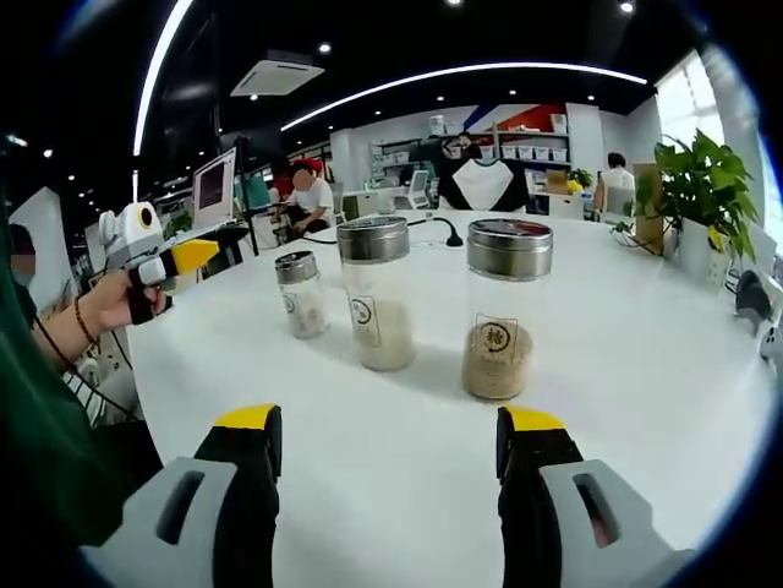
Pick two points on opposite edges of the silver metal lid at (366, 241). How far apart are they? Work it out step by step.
Actual size ≈ 4.9 cm
Edge pixels: (338, 244), (407, 237)
Size in pixels = √((407 − 338)² + (244 − 237)²) = 69 px
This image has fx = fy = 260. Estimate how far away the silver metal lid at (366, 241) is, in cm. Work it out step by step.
Distance from the camera = focal length × actual size / size in pixels = 260 × 4.9 / 69 = 18.5 cm
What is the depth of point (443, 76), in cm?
330.0
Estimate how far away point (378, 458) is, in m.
0.138
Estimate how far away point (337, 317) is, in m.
0.311
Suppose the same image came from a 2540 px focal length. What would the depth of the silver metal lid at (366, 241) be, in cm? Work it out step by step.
Distance from the camera = focal length × actual size / size in pixels = 2540 × 4.9 / 69 = 180.4 cm
